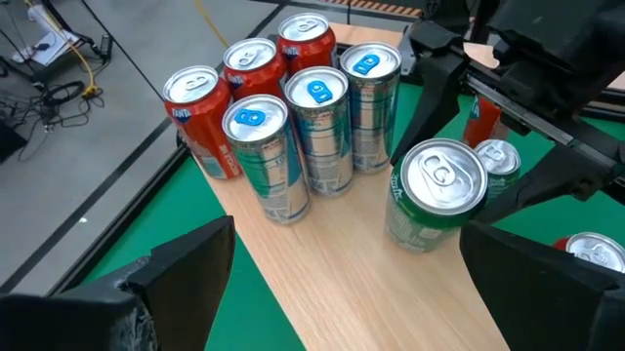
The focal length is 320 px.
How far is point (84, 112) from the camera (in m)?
2.177
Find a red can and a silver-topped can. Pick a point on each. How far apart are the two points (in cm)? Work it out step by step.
Red can: at (196, 92), depth: about 29.4 cm
Silver-topped can: at (257, 122), depth: about 24.2 cm
Difference across the image: about 7.6 cm
Depth difference = 29.4 - 24.2 = 5.2 cm
Straight-line distance = sqrt(difference across the image^2 + depth difference^2) = sqrt(7.6^2 + 5.2^2) = 9.2 cm
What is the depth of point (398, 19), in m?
2.291
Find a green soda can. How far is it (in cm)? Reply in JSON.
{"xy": [498, 154], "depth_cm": 38.3}
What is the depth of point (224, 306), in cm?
43.6
